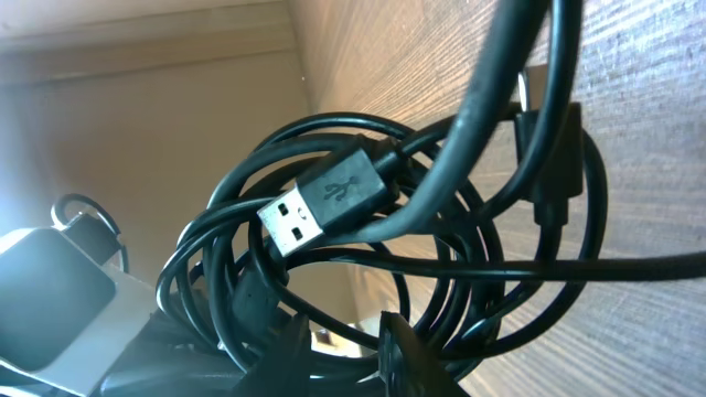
> How far back from the lens is the point at (660,355)? Reply in plain English.
Roughly 13.2 centimeters from the viewpoint.
> Does the point at (198,70) lie beyond 100 centimeters of the camera?
No.
> Is the point at (255,336) less than 5 centimeters from the camera?
No.
> How far is the point at (31,332) to the point at (198,70)? Reply in plain English.
Best guess: 77.1 centimeters.
> What's the z-distance of the point at (664,351) from the camera? Reply in plain English.
Estimated at 13.1 centimeters.
> What's the depth to the point at (114,141)? Reply in plain English.
78.2 centimeters.
> The point at (31,332): less than 30 centimeters from camera?
Yes.
> Could you work out the distance between the point at (255,336) and the point at (664,351)? Reply in plain English.
I'd say 14.8 centimeters.
